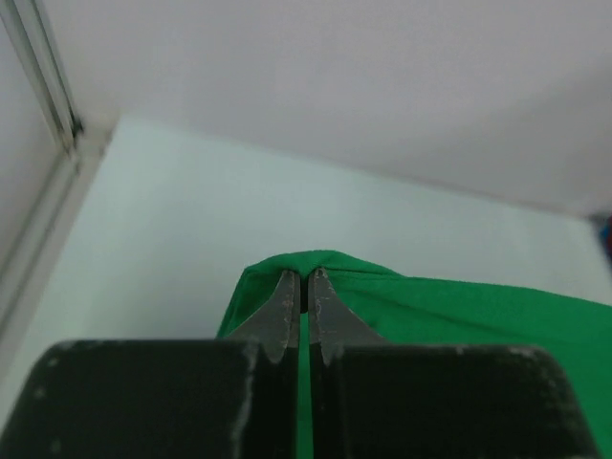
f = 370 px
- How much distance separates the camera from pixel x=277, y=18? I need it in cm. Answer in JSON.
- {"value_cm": 40.5}
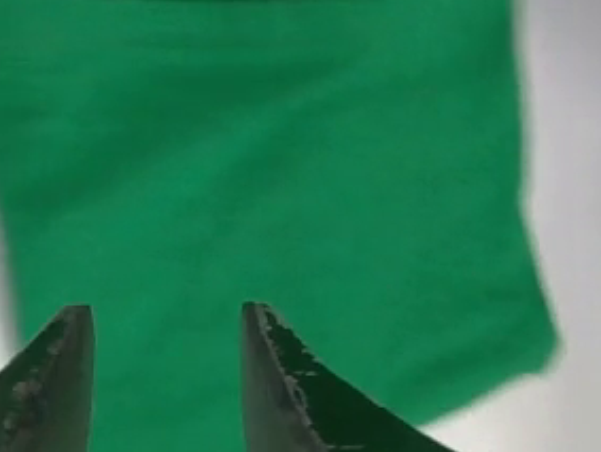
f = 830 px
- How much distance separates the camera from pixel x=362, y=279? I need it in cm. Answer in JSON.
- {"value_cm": 32.3}
